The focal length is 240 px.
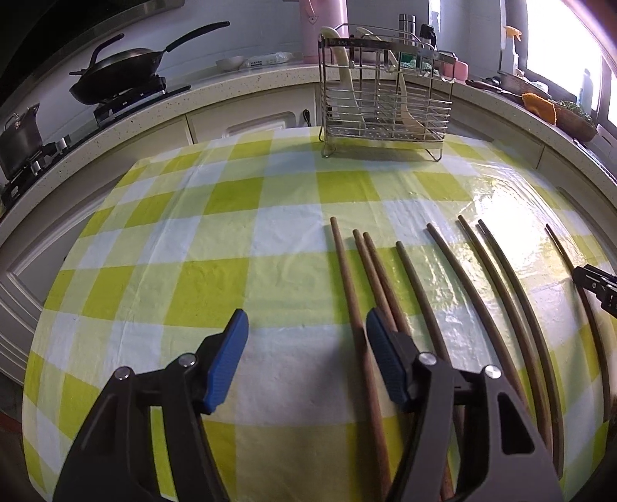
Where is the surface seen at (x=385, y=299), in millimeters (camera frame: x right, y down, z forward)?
(48, 28, 140)

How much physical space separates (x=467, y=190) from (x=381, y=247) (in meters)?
0.155

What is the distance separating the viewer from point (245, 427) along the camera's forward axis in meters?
0.097

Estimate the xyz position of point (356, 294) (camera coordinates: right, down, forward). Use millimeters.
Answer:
(31, 25, 147)

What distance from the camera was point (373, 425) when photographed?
94 mm

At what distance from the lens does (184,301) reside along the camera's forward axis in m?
0.151

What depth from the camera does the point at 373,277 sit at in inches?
5.98

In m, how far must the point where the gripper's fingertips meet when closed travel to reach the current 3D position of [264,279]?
0.045

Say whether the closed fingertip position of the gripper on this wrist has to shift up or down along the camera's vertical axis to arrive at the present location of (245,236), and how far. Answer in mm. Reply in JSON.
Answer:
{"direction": "up", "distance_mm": 49}

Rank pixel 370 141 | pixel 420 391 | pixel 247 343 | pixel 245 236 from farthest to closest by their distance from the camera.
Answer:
pixel 370 141 → pixel 245 236 → pixel 247 343 → pixel 420 391

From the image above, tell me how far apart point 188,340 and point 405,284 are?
0.482ft

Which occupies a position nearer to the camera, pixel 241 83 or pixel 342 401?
pixel 342 401

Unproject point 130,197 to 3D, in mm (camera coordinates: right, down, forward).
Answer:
(-252, -81, 263)

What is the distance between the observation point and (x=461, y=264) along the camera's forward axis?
0.516 feet

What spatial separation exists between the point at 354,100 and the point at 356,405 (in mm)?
270

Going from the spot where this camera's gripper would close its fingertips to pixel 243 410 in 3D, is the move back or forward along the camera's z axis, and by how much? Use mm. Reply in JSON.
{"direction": "back", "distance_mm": 27}

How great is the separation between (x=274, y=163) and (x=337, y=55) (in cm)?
14.8

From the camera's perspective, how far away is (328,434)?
9.4cm

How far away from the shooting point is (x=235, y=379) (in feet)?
0.379

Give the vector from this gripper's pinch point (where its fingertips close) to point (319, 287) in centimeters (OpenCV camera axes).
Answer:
(0.8, -1.3, 2.3)

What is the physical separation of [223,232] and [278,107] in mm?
401

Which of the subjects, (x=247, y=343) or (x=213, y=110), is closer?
(x=247, y=343)

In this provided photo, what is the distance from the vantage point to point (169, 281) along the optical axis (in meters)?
0.163

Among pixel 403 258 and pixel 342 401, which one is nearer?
pixel 342 401

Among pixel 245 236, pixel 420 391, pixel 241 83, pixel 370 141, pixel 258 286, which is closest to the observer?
pixel 420 391

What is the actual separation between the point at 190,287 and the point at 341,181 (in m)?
0.174

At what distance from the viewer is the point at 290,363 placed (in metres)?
0.121
